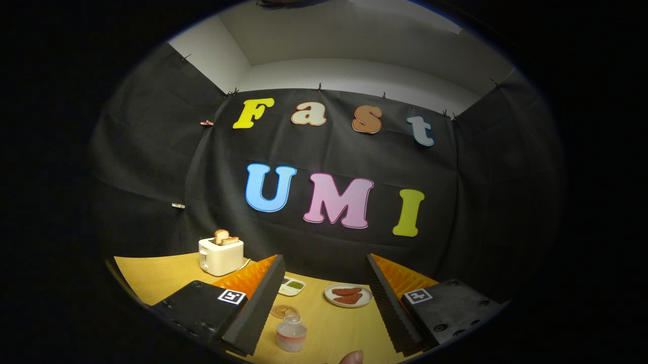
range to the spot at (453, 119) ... 94 cm.
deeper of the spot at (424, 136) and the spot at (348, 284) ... The spot at (424, 136).
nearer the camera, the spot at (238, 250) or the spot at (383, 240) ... The spot at (238, 250).
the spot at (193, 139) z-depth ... 93 cm.
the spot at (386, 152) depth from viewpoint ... 91 cm.
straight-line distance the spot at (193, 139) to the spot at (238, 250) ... 106 cm.
